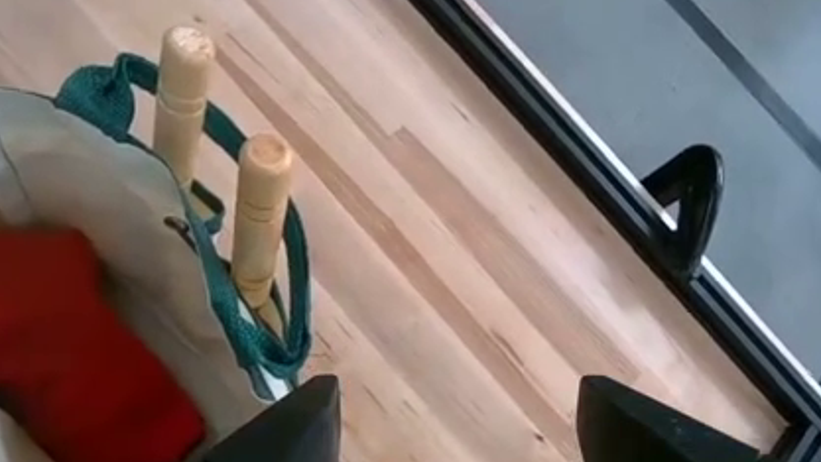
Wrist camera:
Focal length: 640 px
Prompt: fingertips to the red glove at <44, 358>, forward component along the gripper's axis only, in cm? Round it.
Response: About 14 centimetres, forward only.

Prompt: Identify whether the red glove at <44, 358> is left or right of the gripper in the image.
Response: Left, that's it.

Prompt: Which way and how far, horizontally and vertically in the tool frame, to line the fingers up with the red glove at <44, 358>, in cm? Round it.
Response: Shift 16 centimetres left and 6 centimetres down.

